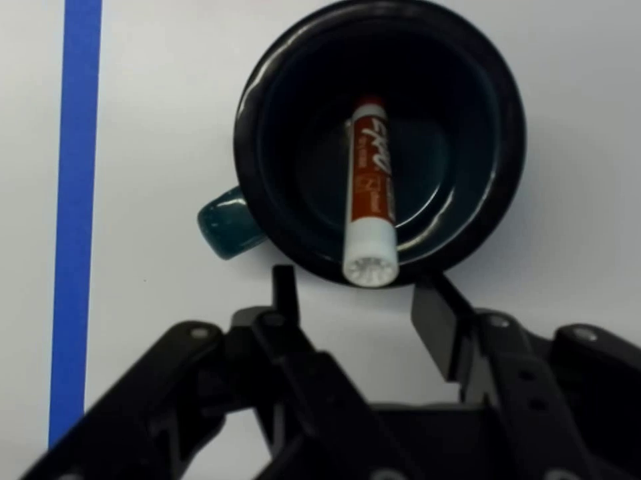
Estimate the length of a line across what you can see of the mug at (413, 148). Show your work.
Real size ≈ 10.2 cm
Endpoints: (237, 110), (521, 172)
Size in pixels = √((521 - 237)² + (172 - 110)²) = 291 px
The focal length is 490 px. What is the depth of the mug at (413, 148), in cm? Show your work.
Depth = focal length × real size / size in pixels = 490 × 10.2 / 291 = 17.2 cm
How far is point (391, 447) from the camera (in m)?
0.075
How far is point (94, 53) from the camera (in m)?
0.285
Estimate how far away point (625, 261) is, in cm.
24.4
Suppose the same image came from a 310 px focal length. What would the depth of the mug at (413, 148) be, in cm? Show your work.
Depth = focal length × real size / size in pixels = 310 × 10.2 / 291 = 10.9 cm
